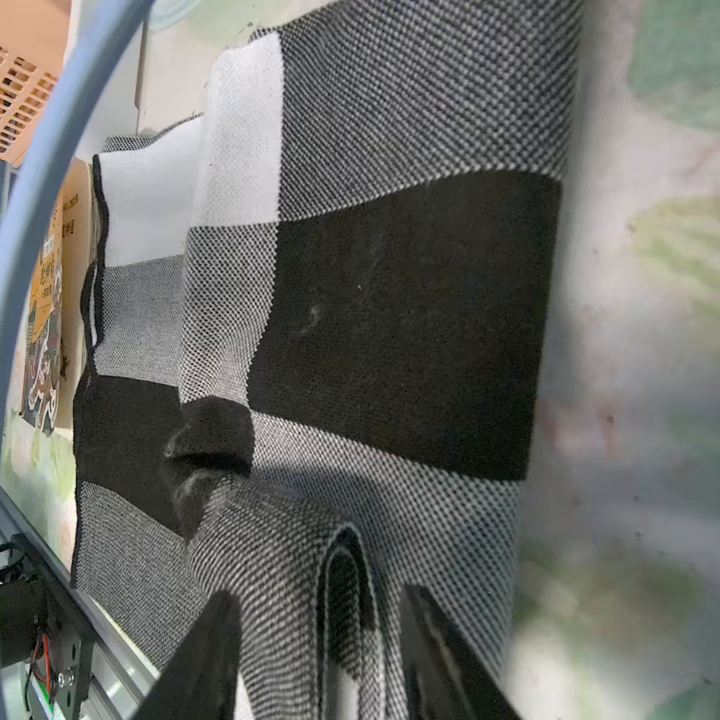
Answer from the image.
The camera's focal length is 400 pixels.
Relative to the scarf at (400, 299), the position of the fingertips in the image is lower.
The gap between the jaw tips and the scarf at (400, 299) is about 0.083 meters.
